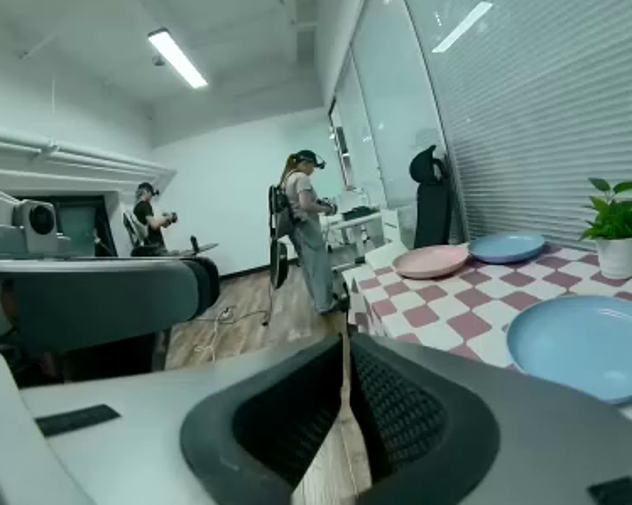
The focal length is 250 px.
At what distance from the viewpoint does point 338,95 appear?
2756mm

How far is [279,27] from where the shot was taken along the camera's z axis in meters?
2.576

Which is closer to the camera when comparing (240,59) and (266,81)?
(240,59)

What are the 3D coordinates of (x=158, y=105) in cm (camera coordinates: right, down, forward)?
(-283.3, -242.4, 364.9)

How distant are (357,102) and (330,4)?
1.137 meters

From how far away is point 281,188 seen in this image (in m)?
2.206

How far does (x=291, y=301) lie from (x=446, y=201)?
2293 mm

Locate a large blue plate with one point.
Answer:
(592, 345)

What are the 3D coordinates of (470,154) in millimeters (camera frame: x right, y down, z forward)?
(668, -410, 922)

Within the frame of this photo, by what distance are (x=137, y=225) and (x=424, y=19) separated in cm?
342.4

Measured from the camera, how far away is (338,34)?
192.2 centimetres

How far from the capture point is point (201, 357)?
2.218 metres

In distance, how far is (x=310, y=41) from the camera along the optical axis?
295.8 cm

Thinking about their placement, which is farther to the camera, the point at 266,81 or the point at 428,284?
the point at 266,81

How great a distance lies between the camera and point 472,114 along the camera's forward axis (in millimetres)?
813

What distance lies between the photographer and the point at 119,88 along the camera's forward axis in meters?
2.879

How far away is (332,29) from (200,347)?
3.497m

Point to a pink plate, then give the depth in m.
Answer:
(430, 260), 0.819 m

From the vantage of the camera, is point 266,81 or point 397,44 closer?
point 397,44
